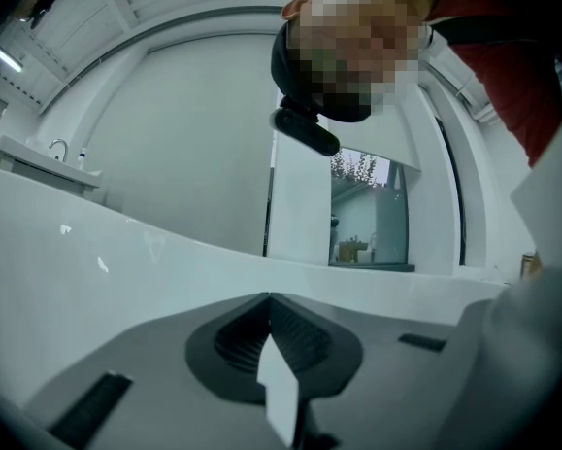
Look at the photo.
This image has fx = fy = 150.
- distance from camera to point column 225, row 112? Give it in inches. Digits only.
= 26.0
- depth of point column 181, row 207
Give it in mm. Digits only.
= 585
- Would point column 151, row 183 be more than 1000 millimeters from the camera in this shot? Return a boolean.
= False
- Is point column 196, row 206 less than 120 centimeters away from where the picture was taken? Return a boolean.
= True
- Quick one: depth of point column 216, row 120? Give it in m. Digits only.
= 0.650
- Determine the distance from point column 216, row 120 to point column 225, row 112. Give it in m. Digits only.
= 0.072
